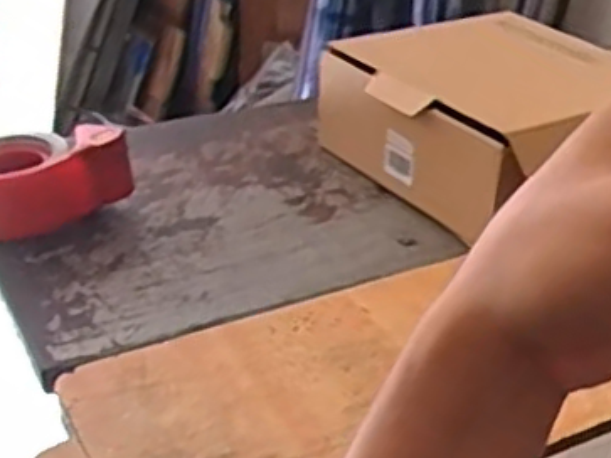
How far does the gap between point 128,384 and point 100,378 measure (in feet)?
0.09

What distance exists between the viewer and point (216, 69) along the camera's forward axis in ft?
8.91

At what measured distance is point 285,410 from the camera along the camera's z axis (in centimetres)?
68.3

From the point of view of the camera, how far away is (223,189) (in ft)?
3.11

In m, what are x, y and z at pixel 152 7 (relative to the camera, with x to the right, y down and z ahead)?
(-0.426, -0.614, 2.782)

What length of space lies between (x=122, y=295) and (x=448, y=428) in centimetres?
50.9

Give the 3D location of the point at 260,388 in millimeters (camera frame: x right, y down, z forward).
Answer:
(-33, 115, 700)

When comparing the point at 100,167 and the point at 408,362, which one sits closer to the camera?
the point at 408,362

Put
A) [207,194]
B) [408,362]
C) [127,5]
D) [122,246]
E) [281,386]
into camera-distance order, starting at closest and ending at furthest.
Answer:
[408,362], [281,386], [122,246], [207,194], [127,5]

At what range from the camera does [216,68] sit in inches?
106.96

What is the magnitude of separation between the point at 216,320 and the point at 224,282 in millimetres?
52

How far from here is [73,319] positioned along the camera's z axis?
2.490 ft

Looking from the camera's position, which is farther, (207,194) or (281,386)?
(207,194)

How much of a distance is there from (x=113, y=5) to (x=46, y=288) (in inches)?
79.78

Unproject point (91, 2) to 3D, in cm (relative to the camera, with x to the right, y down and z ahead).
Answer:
(-56.9, -60.0, 266.3)

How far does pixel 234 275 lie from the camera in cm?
82.8

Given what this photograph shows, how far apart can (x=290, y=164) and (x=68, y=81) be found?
182.9cm

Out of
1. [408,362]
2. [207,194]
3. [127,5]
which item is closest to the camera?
[408,362]

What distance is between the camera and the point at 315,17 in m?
2.33

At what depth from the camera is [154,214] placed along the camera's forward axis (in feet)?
2.94

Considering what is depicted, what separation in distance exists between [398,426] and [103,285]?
51.2 centimetres

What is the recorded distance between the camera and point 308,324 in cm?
76.9

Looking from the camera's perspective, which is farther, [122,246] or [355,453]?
[122,246]
